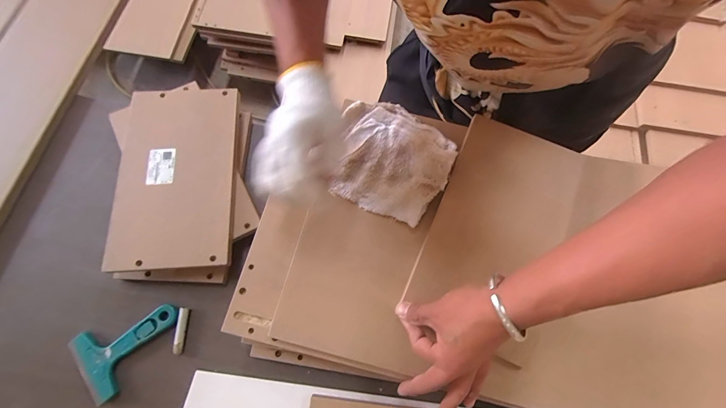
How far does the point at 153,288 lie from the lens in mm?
490

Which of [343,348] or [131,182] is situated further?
[131,182]

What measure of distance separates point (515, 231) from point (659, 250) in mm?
201

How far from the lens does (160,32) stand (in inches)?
49.67

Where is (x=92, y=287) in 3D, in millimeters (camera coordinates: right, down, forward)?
(-411, 126, 494)

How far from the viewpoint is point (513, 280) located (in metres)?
0.306

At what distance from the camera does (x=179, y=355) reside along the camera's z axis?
469 mm

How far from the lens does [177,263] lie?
1.524ft

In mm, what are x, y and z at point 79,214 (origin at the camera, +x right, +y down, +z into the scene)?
(-456, 18, 523)

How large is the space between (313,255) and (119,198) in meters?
0.313

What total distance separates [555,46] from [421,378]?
36.4 centimetres

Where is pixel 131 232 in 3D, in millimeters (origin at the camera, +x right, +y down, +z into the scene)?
(-334, 41, 470)

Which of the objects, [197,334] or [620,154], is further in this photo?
[620,154]

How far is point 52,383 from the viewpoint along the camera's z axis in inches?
17.63

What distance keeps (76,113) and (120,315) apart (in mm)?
367

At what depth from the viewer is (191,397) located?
437 mm

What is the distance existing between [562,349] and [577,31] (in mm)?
375

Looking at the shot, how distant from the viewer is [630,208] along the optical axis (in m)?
0.256

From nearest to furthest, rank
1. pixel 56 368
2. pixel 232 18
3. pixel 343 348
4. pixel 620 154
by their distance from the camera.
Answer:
pixel 343 348 < pixel 56 368 < pixel 620 154 < pixel 232 18

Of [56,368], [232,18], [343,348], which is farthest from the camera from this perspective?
[232,18]

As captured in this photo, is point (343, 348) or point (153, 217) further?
point (153, 217)

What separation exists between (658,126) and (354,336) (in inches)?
47.44

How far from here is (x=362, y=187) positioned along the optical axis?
1.415 feet
